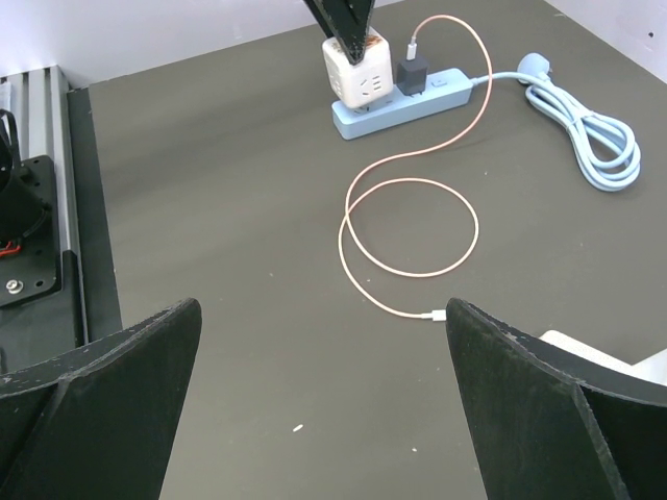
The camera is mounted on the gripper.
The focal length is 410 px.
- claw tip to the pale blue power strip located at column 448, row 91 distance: 426 millimetres
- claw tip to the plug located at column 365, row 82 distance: 333 millimetres
